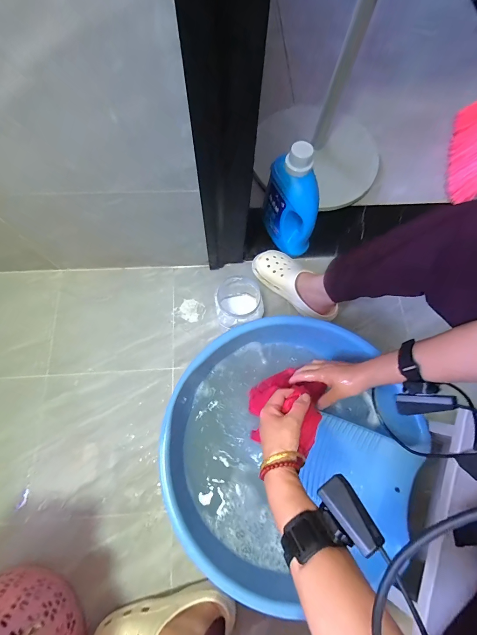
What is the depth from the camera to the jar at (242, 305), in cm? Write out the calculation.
Edges: (235, 275), (235, 326)
Actual span across the line of sight ≈ 12.1 cm
Span in the image = 326 − 275 = 51 px
Focal length ≈ 290 px
Distance = focal length × actual span / span in the image = 290 × 12.1 / 51 = 68.8 cm
